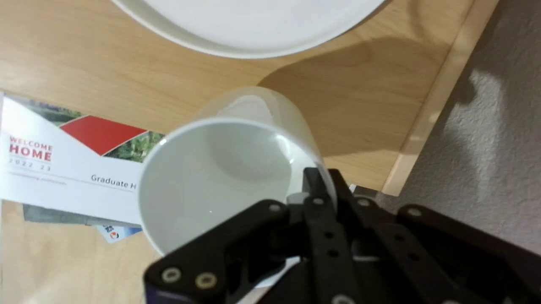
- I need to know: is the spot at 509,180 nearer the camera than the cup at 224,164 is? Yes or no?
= no
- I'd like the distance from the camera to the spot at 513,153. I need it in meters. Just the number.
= 0.307
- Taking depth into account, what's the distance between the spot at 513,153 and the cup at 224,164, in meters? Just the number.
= 0.287
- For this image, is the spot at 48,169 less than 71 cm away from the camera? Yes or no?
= yes
